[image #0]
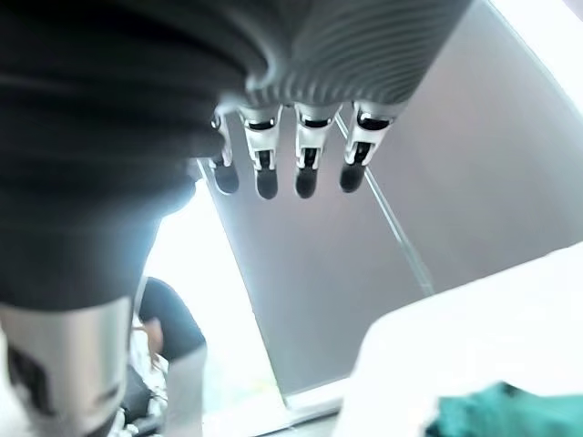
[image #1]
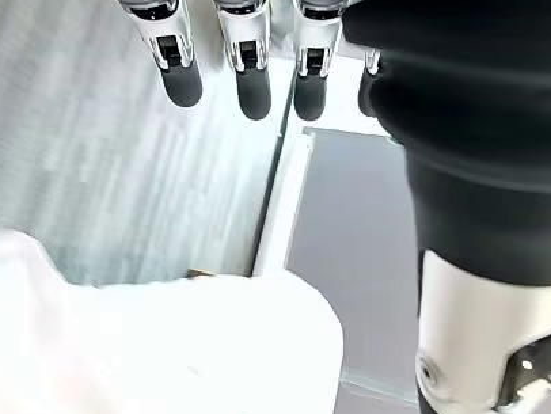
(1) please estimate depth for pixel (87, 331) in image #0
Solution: Approximately 10.3 centimeters
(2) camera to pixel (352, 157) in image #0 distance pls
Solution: Approximately 17.8 centimeters
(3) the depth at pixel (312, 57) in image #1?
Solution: Approximately 16.2 centimeters
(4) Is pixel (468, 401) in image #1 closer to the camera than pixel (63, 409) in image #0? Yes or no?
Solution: Yes
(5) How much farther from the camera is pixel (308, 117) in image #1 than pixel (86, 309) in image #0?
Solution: 9.2 centimeters
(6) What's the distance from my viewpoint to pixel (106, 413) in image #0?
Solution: Approximately 12.5 centimeters
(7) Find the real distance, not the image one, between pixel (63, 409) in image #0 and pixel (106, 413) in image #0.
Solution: Approximately 1.9 centimeters
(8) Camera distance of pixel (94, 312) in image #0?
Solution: Approximately 10.1 centimeters
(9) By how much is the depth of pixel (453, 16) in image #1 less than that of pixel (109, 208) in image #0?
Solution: 3.4 centimeters
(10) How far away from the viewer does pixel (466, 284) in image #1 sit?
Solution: Approximately 8.0 centimeters
